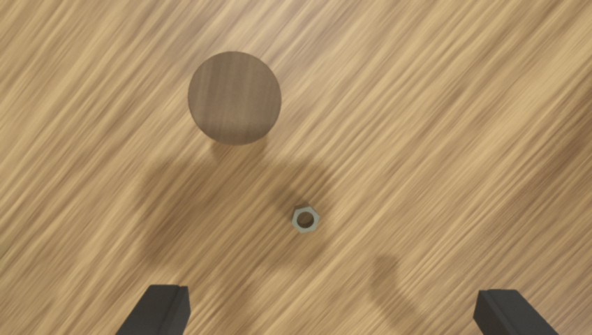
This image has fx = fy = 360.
<question>Which has the lower depth value, the cylinder at (234,98) or the nut at (307,225)?
1. the nut 2. the cylinder</question>
<answer>2.</answer>
<question>Let me know the depth of the surface at (468,102).
1. 184 millimetres 2. 58 millimetres 3. 103 millimetres</question>
<answer>1.</answer>
<question>The surface at (117,26) is how far from the camera?
1. 162 millimetres 2. 86 millimetres 3. 46 millimetres</question>
<answer>1.</answer>
<question>depth of the surface at (506,11)
1. 305 millimetres 2. 176 millimetres 3. 528 millimetres</question>
<answer>2.</answer>
<question>Are the camera and the surface at (362,230) separated by more than 370 millimetres?
1. Yes 2. No</question>
<answer>2.</answer>
<question>What depth would a depth sensor at the camera report for the surface at (179,251)?
1. 186 millimetres 2. 1018 millimetres 3. 578 millimetres 4. 328 millimetres</question>
<answer>1.</answer>
<question>Estimate the camera's range to the surface at (250,9).
1. 84 millimetres 2. 166 millimetres 3. 43 millimetres 4. 326 millimetres</question>
<answer>2.</answer>
<question>Depth to the surface at (49,182), please.
1. 173 millimetres 2. 318 millimetres</question>
<answer>1.</answer>
